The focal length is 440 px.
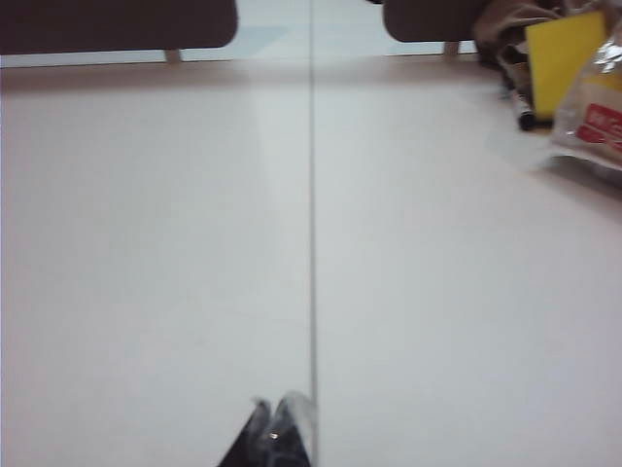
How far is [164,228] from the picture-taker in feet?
1.108

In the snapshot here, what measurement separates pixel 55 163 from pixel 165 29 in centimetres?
28.7

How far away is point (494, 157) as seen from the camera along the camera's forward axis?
1.348 feet

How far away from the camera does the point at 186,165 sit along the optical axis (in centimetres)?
41.2

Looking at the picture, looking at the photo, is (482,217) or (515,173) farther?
(515,173)

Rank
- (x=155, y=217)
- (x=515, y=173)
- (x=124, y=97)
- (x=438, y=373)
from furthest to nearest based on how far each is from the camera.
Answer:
1. (x=124, y=97)
2. (x=515, y=173)
3. (x=155, y=217)
4. (x=438, y=373)

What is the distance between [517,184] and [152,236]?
11.72 inches

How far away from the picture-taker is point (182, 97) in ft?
1.782

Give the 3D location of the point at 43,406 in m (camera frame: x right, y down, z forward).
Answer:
(-0.138, 0.088, 0.223)

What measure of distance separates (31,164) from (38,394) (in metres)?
0.273

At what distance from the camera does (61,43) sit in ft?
2.030

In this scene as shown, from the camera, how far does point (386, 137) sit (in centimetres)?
44.7

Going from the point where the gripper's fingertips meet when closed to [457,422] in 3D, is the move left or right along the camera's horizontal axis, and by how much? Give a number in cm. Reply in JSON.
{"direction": "right", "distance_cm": 7.5}

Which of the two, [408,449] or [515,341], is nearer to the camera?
[408,449]

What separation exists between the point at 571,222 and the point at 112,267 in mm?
332

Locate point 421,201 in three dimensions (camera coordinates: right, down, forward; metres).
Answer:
(0.084, -0.024, 0.356)

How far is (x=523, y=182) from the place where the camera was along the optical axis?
1.228 feet

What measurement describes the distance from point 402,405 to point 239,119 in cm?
36.9

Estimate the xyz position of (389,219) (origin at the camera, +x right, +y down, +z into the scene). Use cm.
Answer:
(5.6, -1.0, 33.9)

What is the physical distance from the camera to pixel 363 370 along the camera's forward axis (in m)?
0.234

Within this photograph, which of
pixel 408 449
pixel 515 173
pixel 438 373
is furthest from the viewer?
pixel 515 173

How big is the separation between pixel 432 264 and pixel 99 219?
10.08 inches

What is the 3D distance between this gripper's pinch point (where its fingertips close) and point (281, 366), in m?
0.147

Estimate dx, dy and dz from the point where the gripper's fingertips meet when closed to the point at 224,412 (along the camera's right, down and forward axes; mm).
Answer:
(-36, 51, 123)

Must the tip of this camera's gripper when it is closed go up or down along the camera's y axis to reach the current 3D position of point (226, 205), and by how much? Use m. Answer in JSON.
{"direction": "up", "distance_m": 0.059}

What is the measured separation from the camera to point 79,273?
30.0cm

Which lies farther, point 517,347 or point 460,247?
point 460,247
